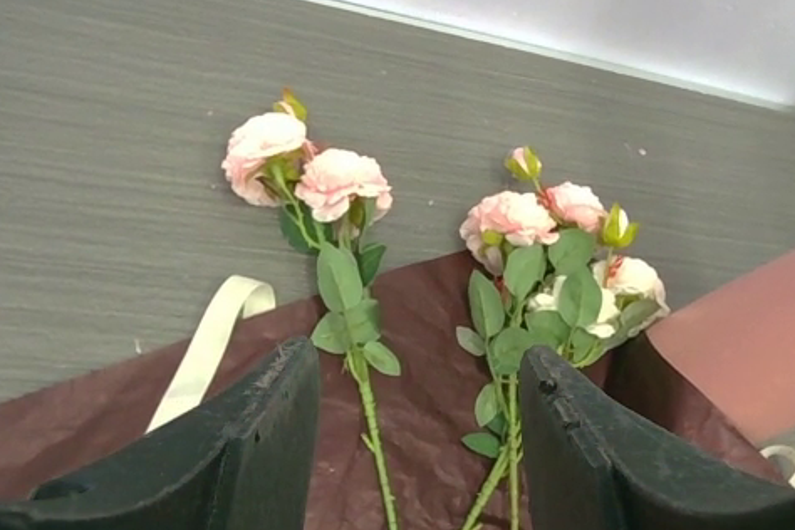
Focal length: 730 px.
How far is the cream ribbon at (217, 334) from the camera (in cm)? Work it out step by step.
Physical span ≈ 12.4 cm
Opposite edges: (148, 424), (259, 281)
Span in the image = sqrt((259 - 148)^2 + (424 - 281)^2) = 181 px
Distance from the camera = focal length * physical span / span in the image = 730 * 12.4 / 181 = 50.0 cm
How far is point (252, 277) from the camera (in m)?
0.555
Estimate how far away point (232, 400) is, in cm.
11.0
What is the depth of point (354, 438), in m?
0.517
